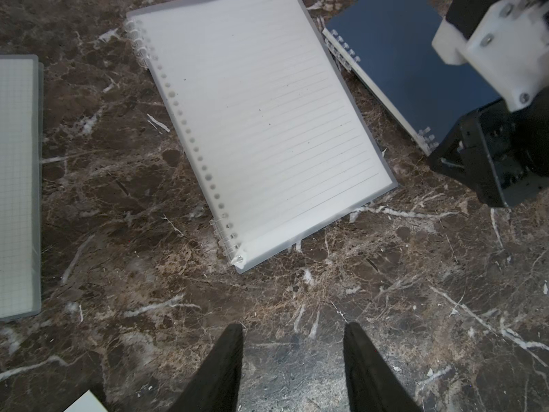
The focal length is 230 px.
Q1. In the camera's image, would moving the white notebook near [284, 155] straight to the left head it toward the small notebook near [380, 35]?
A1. no

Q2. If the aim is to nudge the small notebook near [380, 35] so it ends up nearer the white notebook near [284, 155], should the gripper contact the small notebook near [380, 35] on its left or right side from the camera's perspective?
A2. right

